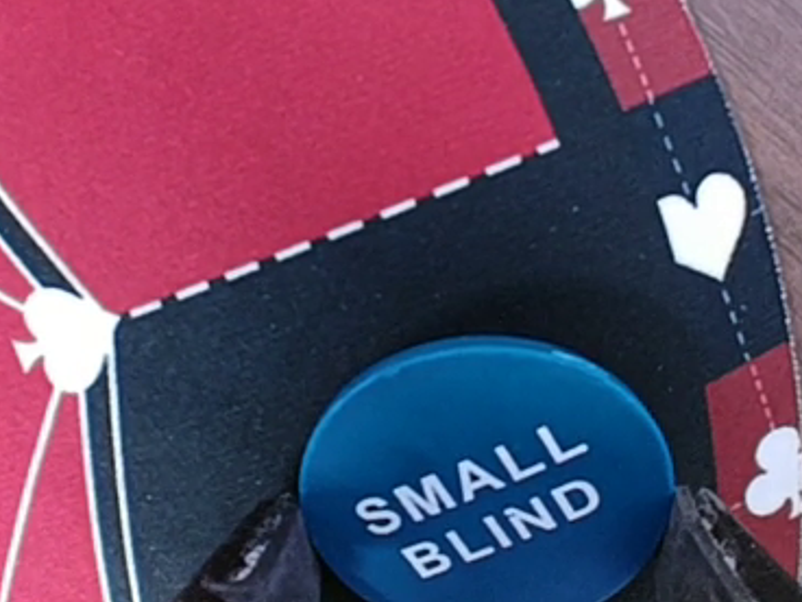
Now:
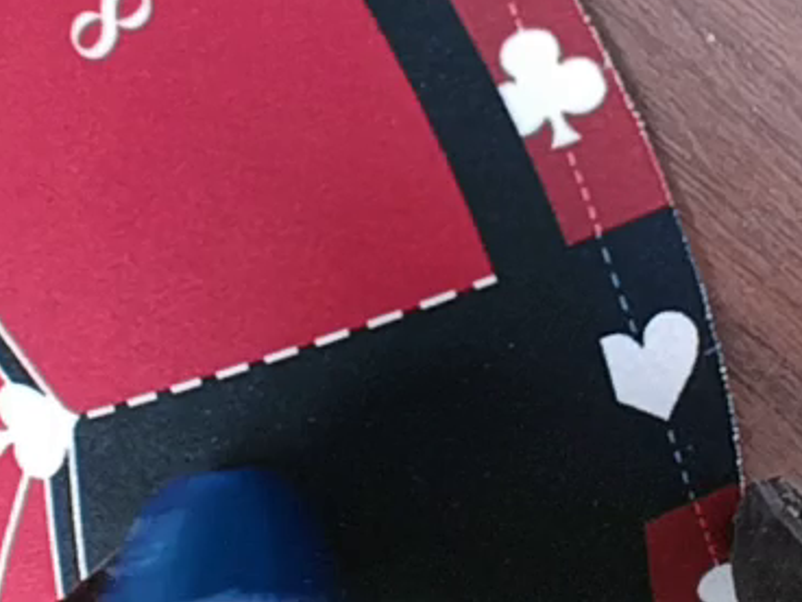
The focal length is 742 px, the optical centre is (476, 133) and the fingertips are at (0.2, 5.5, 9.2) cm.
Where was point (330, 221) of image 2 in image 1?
[393, 91]
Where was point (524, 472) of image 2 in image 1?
[591, 338]
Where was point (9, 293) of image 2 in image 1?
[42, 189]
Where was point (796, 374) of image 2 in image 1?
out of view
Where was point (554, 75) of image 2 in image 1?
out of view
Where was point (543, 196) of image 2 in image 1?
[598, 64]
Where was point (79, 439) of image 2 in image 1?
[120, 342]
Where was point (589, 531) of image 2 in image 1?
[654, 397]
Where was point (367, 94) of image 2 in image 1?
out of view
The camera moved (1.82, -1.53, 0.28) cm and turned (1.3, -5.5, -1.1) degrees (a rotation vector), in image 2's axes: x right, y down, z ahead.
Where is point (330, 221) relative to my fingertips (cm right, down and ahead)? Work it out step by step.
Same point in image 1: (393, 91)
Lens distortion: small
Corrected for the turn = (393, 91) rotated by (-1.3, 5.5, 1.1) degrees = (465, 107)
Shift in x = 465 - 330 = 135 px
Pixels from centre = 465 - 476 = -11 px
Depth = (focal length × move right - pixels from centre × move ahead) / shift = (742 × 1.82 - (-11) × 0.28) / 135 = (1350.44 - (-3.08)) / 135 = 1353.52 / 135 = 10.0 cm
Right of the camera = (x - centre x) × depth / focal length = (330 - 476) × 10.0 / 742 = -2.0 cm
Down from the camera = (y - centre y) × depth / focal length = (221 - 133) × 10.0 / 742 = 1.2 cm
Offset = (right, down, depth) - fingertips = (-2.0, 1.2, 10.0) - (0.2, 5.5, 9.2) = (-2.2, -4.3, 0.8) cm
Would closing now pinch that exact spot? no
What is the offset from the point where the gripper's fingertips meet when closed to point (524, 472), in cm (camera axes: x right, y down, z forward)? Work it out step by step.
Same point in image 1: (591, 338)
Lens distortion: significant, but it mostly cancels in the depth
Corrected for the turn = (591, 338) rotated by (-1.3, 5.5, 1.1) degrees = (662, 363)
Shift in x = 662 - 524 = 138 px
Pixels from centre = 662 - 476 = 186 px
Depth = (focal length × move right - pixels from centre × move ahead) / shift = (742 × 1.82 - 186 × 0.28) / 138 = (1350.44 - 52.08) / 138 = 1298.36 / 138 = 9.4 cm
Right of the camera ≈ 0.7 cm
Down from the camera ≈ 4.6 cm
Offset = (right, down, depth) - fingertips = (0.7, 4.6, 9.4) - (0.2, 5.5, 9.2) = (0.5, -0.9, 0.2) cm
Would closing now pinch that exact spot? maybe
